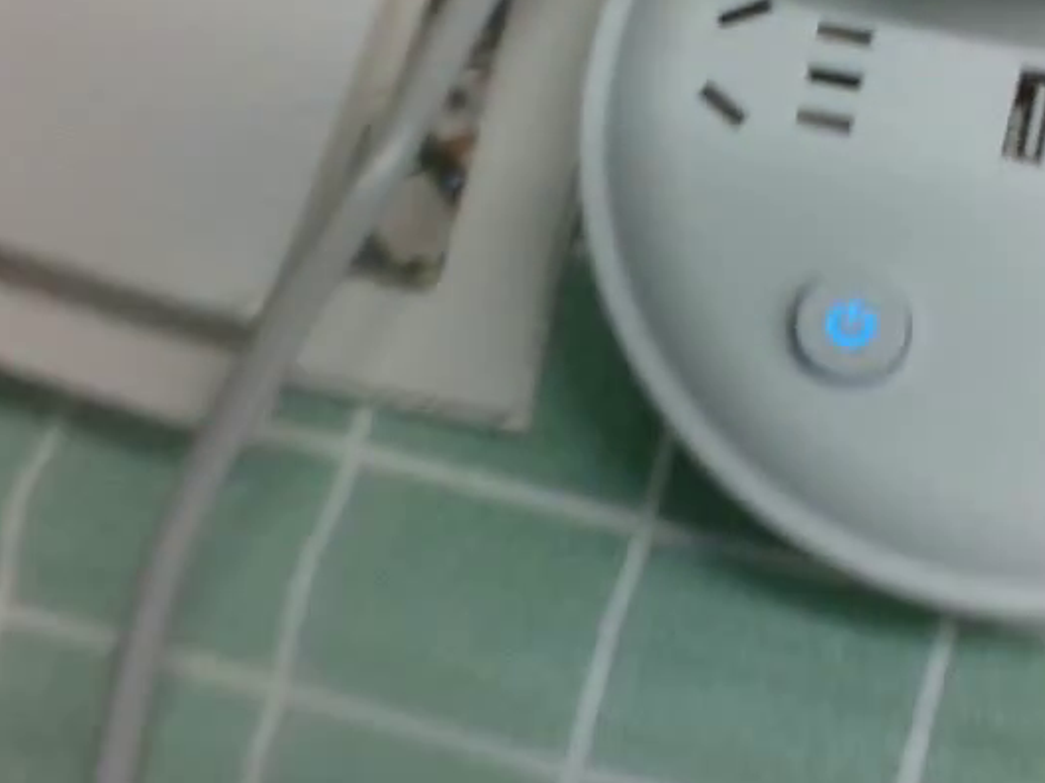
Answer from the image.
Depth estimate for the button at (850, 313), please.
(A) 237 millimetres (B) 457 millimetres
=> A
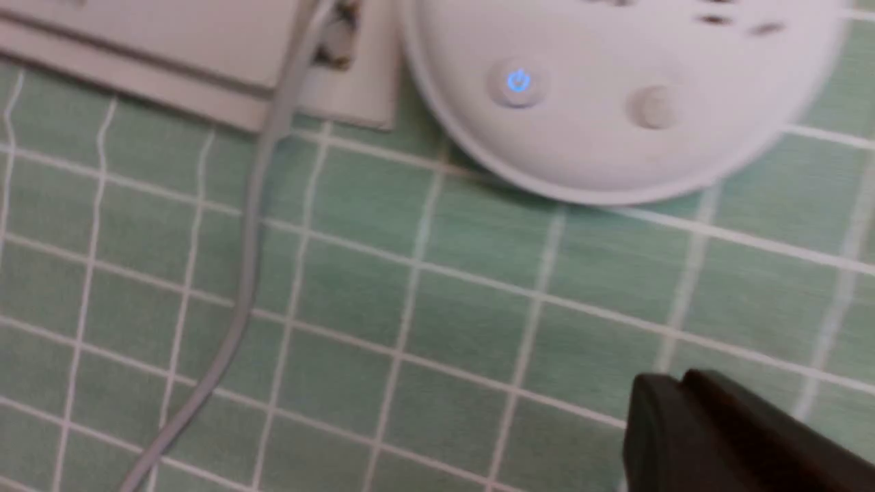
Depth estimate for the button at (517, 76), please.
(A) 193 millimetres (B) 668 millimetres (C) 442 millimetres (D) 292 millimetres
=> A
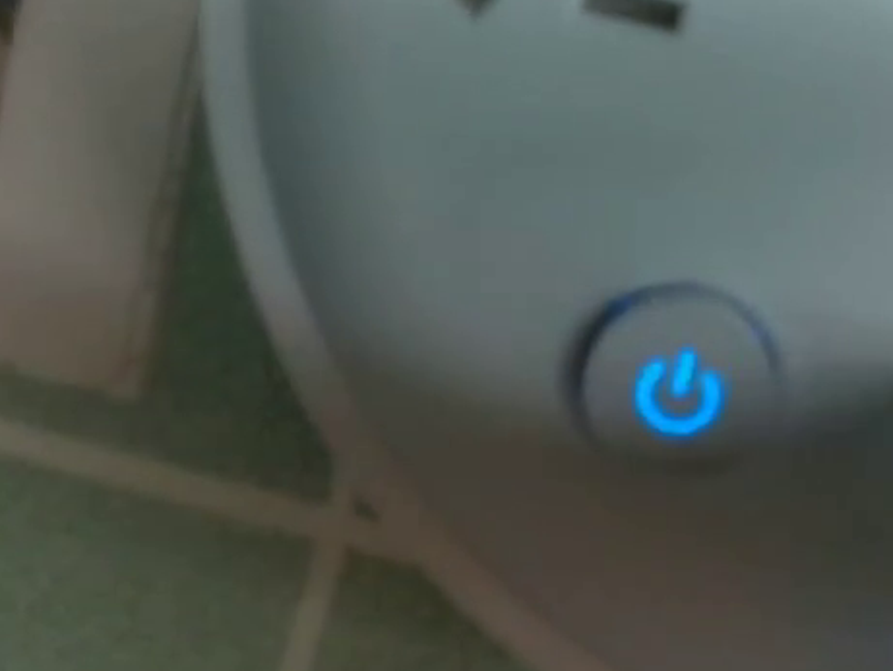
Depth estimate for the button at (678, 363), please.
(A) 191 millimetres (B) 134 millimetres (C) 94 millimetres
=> B
